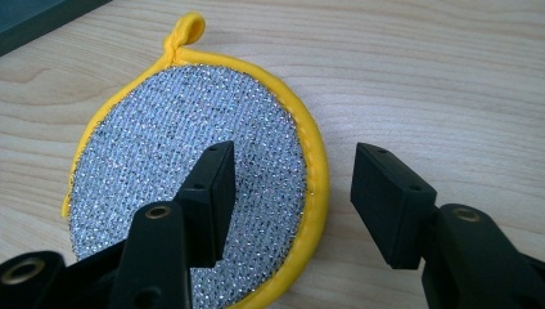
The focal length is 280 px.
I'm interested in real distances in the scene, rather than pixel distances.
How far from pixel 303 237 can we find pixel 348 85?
8.0 cm

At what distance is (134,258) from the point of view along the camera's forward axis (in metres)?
0.052

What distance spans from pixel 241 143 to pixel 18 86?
0.542ft

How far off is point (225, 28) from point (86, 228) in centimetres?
12.5

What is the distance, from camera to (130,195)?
0.394ft

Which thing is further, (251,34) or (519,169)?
(251,34)

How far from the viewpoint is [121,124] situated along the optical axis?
4.97 inches

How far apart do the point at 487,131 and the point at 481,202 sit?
3.3 cm

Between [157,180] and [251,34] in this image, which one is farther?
[251,34]

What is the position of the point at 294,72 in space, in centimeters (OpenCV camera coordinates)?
(1.2, -4.3, 14.9)

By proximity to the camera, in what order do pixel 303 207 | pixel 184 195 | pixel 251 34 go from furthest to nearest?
pixel 251 34
pixel 303 207
pixel 184 195

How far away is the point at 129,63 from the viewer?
168 millimetres

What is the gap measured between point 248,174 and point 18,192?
144mm

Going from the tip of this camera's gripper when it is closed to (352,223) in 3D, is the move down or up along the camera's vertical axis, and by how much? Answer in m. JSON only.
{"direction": "down", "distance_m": 0.025}

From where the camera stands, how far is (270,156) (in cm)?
11.4

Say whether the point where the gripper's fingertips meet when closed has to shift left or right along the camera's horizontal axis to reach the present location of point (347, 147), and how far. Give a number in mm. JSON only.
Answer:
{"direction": "right", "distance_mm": 28}

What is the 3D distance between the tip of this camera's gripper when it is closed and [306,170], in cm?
0.6

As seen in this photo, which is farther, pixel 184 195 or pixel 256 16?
pixel 256 16

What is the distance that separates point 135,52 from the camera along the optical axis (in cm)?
16.9

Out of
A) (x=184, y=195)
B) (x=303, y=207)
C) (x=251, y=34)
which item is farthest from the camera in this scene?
(x=251, y=34)

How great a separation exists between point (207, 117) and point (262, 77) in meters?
0.031

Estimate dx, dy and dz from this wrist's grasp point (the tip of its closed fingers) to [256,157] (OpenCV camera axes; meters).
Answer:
(-0.015, -0.005, 0.002)

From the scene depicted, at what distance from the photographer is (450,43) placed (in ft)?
0.455

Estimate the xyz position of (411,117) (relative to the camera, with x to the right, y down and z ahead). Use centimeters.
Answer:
(6.8, -1.8, 13.4)

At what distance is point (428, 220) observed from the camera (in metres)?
0.071

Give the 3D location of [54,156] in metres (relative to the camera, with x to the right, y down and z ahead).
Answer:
(-0.126, 0.001, 0.161)

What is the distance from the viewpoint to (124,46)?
0.171 m
